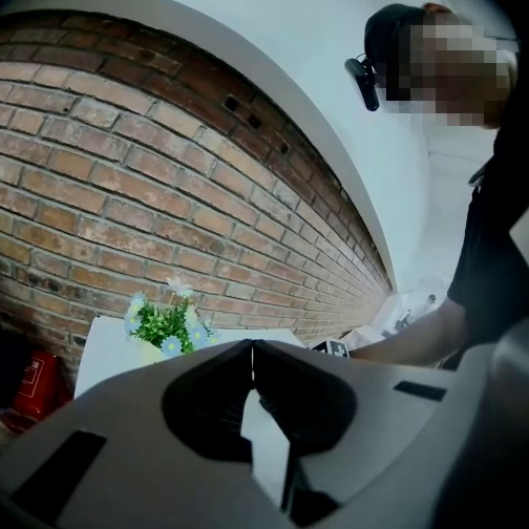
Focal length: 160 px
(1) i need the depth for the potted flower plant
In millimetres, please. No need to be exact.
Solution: Approximately 264 millimetres.
